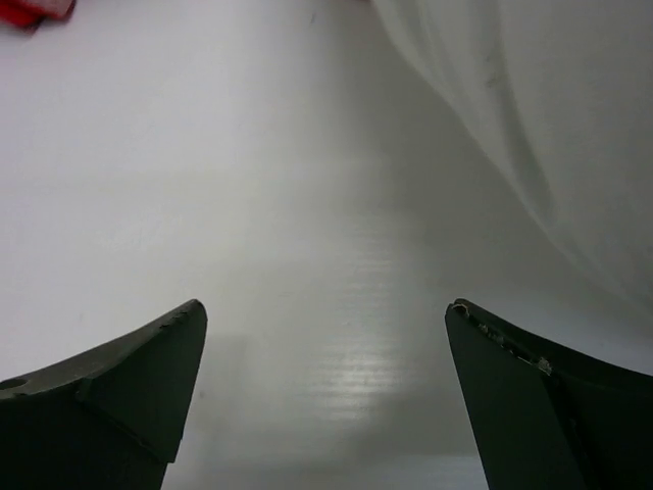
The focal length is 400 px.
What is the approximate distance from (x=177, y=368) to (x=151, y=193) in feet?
0.458

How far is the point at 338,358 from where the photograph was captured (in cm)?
18.3

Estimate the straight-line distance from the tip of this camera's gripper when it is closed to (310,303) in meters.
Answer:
0.047

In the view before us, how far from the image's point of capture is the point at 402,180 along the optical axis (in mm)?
215

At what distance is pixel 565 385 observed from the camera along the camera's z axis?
0.076 m

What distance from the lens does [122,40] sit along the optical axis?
11.17 inches

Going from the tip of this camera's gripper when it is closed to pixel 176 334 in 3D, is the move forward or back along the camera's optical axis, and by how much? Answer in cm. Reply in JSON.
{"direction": "back", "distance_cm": 2.9}

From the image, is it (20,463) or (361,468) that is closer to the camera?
(20,463)

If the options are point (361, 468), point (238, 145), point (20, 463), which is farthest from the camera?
point (238, 145)

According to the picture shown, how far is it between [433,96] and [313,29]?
98 millimetres

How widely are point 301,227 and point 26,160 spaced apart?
0.610ft

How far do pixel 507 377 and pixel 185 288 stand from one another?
15.8 cm

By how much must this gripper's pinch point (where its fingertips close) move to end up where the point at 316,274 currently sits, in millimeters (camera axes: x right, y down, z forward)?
(-5, -10, 51)

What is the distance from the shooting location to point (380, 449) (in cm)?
16.7

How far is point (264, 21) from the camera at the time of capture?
0.905 feet

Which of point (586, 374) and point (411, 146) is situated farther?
point (411, 146)

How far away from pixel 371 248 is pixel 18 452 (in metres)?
0.160

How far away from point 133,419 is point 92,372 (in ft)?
0.062

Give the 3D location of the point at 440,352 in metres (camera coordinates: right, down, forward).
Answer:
(0.049, 0.047, 0.179)

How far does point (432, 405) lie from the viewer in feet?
0.560

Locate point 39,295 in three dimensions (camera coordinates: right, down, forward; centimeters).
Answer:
(-15.7, 2.6, 21.3)

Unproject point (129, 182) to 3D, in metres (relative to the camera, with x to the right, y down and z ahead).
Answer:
(-0.119, -0.038, 0.234)

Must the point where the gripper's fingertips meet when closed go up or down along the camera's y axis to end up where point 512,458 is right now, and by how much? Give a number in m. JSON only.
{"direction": "down", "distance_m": 0.029}

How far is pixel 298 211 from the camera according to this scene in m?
0.214

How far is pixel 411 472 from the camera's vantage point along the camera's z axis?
16.1 cm

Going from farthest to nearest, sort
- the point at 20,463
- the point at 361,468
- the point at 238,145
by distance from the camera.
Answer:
the point at 238,145 → the point at 361,468 → the point at 20,463

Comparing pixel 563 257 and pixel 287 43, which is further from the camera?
pixel 287 43
